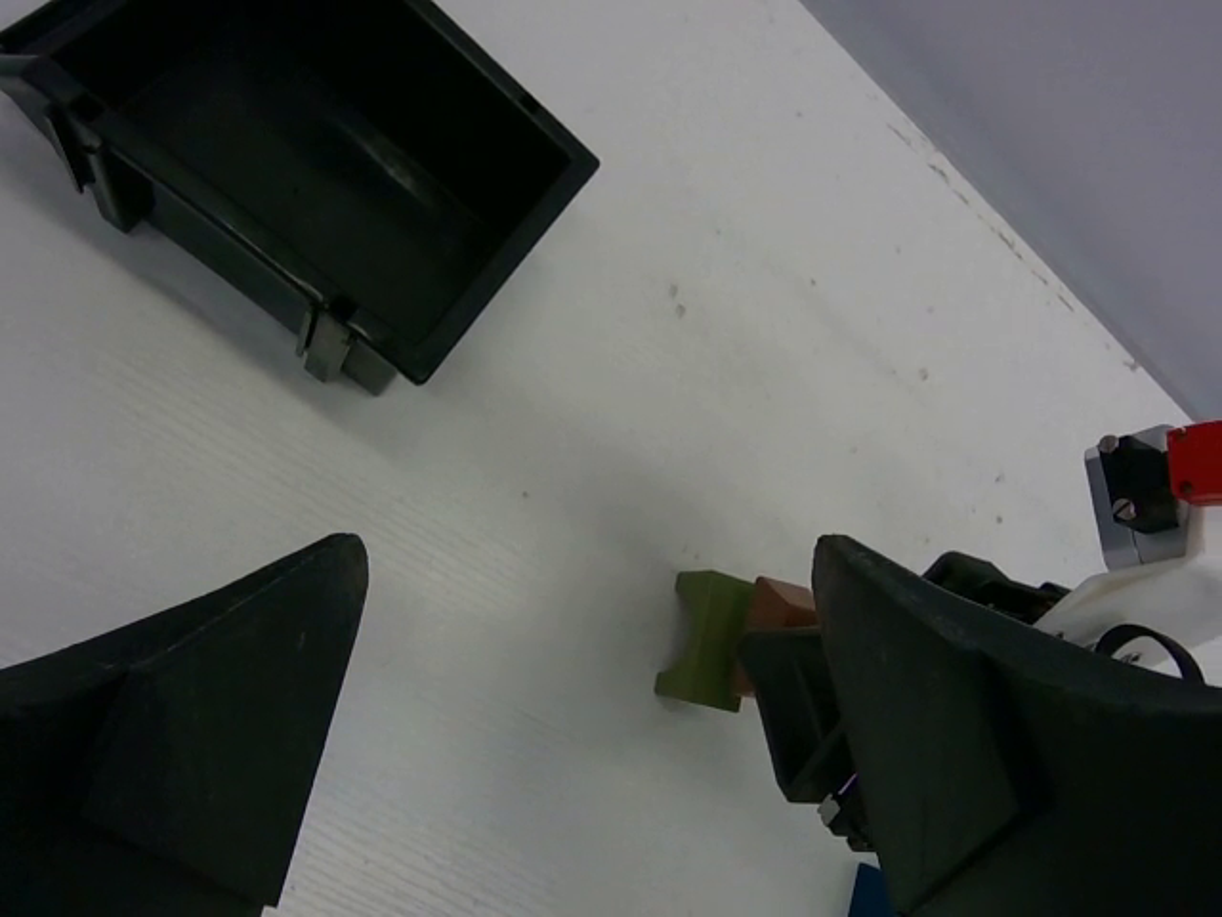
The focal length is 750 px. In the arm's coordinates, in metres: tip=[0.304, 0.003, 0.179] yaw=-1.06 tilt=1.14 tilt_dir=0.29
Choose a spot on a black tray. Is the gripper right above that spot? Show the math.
Black tray: pixel (478, 209)
Where the gripper would land: (405, 621)
Gap right in the picture ≈ 0.015 m
Gap up in the picture ≈ 0.184 m
Picture right, in the arm's axes = (cos(yaw), sin(yaw)) = (cos(-1.06), sin(-1.06)) = (0.489, -0.872)
Picture up, in the arm's axes = (-sin(yaw), cos(yaw)) = (0.872, 0.489)
Move = gap right × picture right + gap up × picture up = 0.015 × (0.489, -0.872) + 0.184 × (0.872, 0.489) = (0.168, 0.077) m
Target = tip + move = (0.304, 0.003) + (0.168, 0.077) = (0.472, 0.080) m
Distance to move = √(0.168² + 0.077²) = 0.185 m
Lined up (within 0.02 m)? 0.185 ≥ 0.02, so no
